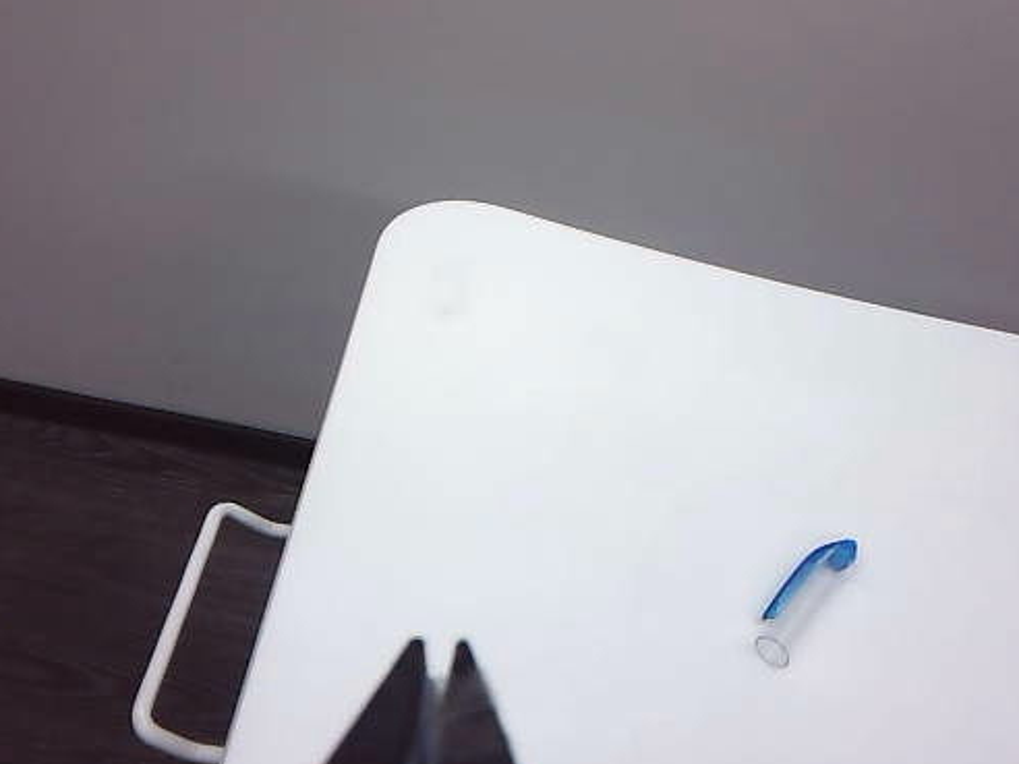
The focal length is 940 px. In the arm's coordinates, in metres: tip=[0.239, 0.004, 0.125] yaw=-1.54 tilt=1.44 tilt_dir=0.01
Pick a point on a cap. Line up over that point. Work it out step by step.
Cap: pixel (843, 555)
Where the gripper would land: below the image
Error right in the image ≈ 0.155 m
Error up in the image ≈ 0.174 m
Image right, in the arm's axes = (cos(yaw), sin(yaw)) = (cos(-1.54), sin(-1.54)) = (0.031, -1.000)
Image up, in the arm's axes = (-sin(yaw), cos(yaw)) = (1.000, 0.031)
Move = error right * image right + error up * image up = 0.155 * (0.031, -1.000) + 0.174 * (1.000, 0.031) = (0.179, -0.150) m
New position = tip + move = (0.239, 0.004) + (0.179, -0.150) = (0.418, -0.146) m
Length of the move = sqrt(0.179^2 + (-0.150)^2) = 0.234 m
Lined up already (within 0.02 m)? 0.234 >= 0.02, so no
